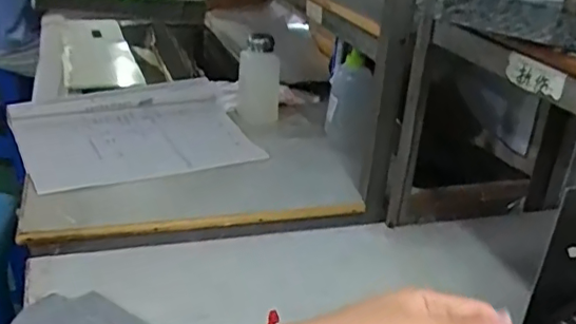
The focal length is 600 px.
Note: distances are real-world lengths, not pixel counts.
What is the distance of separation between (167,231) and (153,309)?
0.336 feet

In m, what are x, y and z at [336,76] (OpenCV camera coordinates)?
(0.072, -0.127, 0.900)

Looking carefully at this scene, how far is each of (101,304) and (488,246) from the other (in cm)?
41.3

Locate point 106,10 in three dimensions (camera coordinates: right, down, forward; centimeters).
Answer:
(-34.8, -29.0, 115.0)

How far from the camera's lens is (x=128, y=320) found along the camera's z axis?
50.3 centimetres

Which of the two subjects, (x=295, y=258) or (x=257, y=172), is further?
(x=257, y=172)

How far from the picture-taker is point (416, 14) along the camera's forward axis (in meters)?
0.614

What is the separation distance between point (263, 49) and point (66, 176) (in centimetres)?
34.9

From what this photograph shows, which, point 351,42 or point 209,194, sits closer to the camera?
point 209,194

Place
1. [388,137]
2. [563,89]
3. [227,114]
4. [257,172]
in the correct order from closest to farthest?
1. [563,89]
2. [388,137]
3. [257,172]
4. [227,114]

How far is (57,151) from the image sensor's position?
843 mm

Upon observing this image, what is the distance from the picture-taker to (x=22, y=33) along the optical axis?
4.694 ft

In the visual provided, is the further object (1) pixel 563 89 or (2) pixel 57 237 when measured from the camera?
(2) pixel 57 237

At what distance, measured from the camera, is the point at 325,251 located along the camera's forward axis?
61.9 cm

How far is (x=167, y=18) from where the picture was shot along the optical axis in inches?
51.31

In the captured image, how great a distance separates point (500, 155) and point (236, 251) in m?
0.516

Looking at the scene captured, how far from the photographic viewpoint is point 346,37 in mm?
847

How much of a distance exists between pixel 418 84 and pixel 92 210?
1.279 ft

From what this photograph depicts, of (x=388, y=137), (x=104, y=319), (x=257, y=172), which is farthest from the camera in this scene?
(x=257, y=172)

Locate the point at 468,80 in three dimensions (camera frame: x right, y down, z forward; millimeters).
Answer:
(269, -121, 897)

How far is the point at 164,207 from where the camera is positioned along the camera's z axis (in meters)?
0.712

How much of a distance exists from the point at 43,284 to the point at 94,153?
336 millimetres

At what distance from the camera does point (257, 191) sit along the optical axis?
0.760 metres
